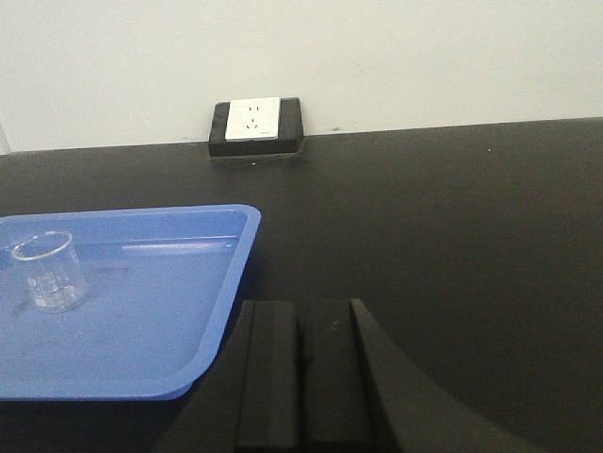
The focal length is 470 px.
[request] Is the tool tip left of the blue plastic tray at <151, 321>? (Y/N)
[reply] N
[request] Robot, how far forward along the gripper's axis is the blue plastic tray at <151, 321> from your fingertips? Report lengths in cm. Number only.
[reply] 23.2
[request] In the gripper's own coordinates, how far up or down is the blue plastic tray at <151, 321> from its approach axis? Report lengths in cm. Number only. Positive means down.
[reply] 15.5
